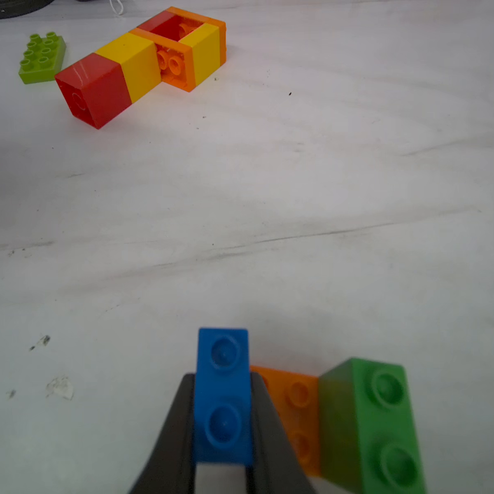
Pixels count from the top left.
Pulling the small green brick at pixel (44, 55) to centre it in the picture: is the leading edge its left or right side?
Answer:
right
A crop window is centered on the small green brick at pixel (44, 55). To re-center it on the orange brick at pixel (291, 388), which way should it slide, left or right?
Answer:
right
